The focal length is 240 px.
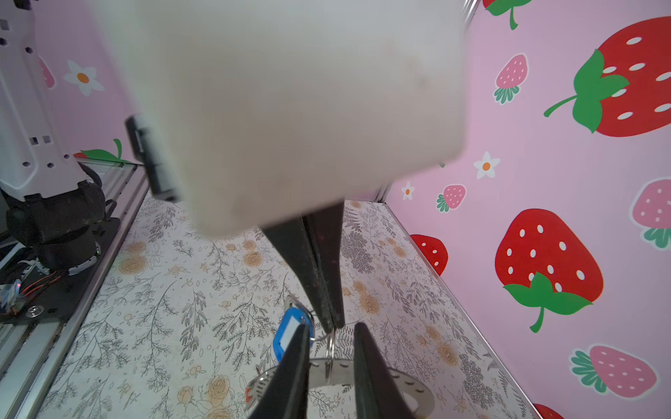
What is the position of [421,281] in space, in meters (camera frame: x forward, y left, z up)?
(0.607, -0.231, -0.188)

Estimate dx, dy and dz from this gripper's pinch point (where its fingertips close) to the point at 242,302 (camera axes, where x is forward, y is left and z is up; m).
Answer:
(0.328, 0.159, -0.115)

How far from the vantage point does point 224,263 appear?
476 millimetres

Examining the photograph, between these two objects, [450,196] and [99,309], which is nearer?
[99,309]

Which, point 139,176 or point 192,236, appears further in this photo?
point 139,176

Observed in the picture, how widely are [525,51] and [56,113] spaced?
3.446 feet

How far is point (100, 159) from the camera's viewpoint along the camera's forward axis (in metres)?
0.597

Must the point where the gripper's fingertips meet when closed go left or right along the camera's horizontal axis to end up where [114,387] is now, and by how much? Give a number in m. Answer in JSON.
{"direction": "left", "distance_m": 0.268}

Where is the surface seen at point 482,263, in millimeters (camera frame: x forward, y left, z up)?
(568, -365, -135)

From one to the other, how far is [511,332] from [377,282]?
0.292 m

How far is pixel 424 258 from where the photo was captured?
0.694 metres

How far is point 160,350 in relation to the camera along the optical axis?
0.333m

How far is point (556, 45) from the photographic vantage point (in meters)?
0.468

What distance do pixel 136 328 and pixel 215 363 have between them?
0.127m

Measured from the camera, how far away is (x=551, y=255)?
45.1 centimetres

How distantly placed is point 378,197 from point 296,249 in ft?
2.762

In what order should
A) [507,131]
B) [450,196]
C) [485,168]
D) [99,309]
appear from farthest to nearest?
1. [450,196]
2. [485,168]
3. [507,131]
4. [99,309]

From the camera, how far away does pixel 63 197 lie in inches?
12.02

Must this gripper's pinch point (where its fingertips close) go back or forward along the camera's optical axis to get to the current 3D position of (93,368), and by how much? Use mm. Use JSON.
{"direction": "forward", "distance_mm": 204}

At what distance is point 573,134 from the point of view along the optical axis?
436mm

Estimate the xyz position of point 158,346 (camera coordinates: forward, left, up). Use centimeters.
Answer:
(33.6, 24.8, -19.0)

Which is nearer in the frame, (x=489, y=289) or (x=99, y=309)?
(x=99, y=309)

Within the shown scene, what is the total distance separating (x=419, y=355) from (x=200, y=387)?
368mm

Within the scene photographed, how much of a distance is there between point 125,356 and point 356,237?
0.511 meters

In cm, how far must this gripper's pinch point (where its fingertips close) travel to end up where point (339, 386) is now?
34.6

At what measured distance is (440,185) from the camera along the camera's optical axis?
696 millimetres

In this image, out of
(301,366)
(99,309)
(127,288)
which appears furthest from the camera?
(127,288)
